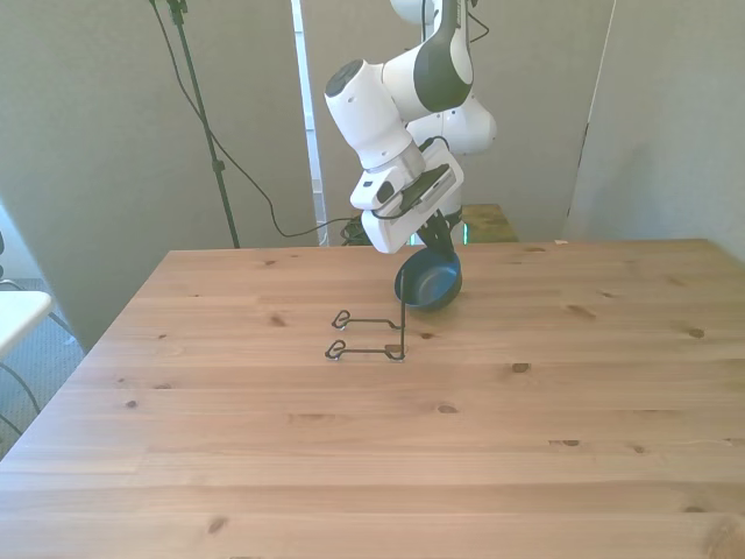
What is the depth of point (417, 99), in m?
0.658
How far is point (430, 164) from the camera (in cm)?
72.8
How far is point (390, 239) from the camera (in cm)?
70.8
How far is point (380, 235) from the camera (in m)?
0.693
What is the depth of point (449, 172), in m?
0.754
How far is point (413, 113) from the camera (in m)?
0.686
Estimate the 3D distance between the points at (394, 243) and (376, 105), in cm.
20.4
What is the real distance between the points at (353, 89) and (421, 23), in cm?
28.6
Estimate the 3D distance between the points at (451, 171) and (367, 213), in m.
0.169
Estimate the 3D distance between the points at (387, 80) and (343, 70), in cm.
7.1
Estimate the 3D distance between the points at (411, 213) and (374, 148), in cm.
12.2
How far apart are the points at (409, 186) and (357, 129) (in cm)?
11.8
